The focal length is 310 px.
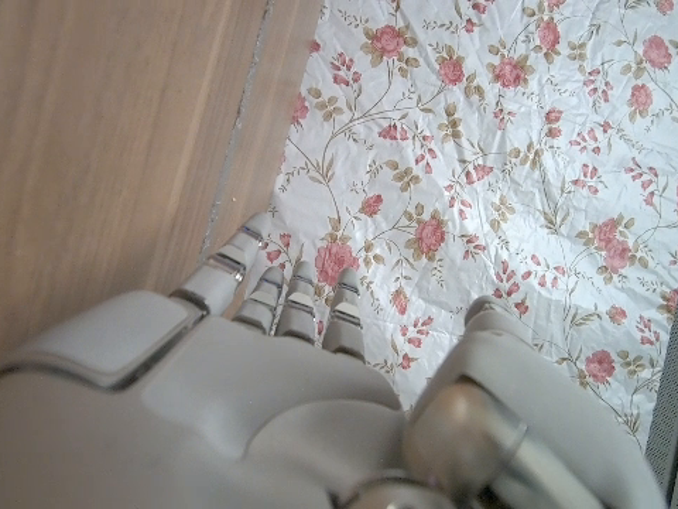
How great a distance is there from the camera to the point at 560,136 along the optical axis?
62.6cm

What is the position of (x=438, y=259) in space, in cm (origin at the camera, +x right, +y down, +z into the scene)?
(18.2, 0.9, 58.7)

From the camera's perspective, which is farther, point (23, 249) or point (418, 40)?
point (418, 40)

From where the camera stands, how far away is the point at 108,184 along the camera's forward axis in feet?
0.432

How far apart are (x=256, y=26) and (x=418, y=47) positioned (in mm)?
431

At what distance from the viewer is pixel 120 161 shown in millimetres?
137

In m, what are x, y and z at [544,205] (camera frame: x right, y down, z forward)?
(0.390, -0.085, 0.620)

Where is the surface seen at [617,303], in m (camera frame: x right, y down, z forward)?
(0.539, 0.089, 0.630)

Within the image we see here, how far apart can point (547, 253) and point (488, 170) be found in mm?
186

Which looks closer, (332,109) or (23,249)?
(23,249)

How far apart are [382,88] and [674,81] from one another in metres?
0.590

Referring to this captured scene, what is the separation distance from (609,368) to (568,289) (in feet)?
0.547

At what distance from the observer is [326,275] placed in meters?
0.552

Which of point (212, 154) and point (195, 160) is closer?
point (195, 160)

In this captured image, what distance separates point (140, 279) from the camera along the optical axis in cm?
17.8

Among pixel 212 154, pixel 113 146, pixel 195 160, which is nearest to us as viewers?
pixel 113 146

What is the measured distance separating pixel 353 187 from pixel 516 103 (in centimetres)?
34.4

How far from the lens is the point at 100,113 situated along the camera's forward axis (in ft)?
0.390

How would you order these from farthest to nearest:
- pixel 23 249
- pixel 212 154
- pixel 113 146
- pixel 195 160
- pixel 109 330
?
pixel 212 154
pixel 195 160
pixel 113 146
pixel 23 249
pixel 109 330

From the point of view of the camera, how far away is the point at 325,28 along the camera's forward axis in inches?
22.41

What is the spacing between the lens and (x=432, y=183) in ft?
1.933

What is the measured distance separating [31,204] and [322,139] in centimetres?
50.0

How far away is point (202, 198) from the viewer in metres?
0.239
